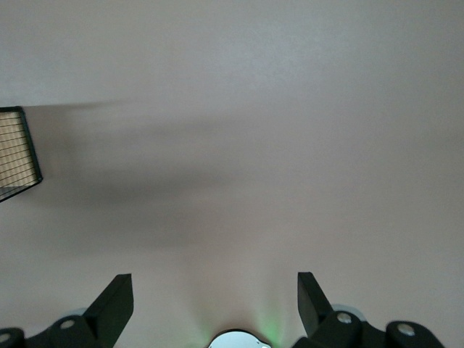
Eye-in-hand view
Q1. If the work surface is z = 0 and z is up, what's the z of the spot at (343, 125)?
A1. 0.0 in

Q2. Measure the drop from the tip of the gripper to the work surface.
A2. 17.3 in

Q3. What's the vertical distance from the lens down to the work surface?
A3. 22.7 in

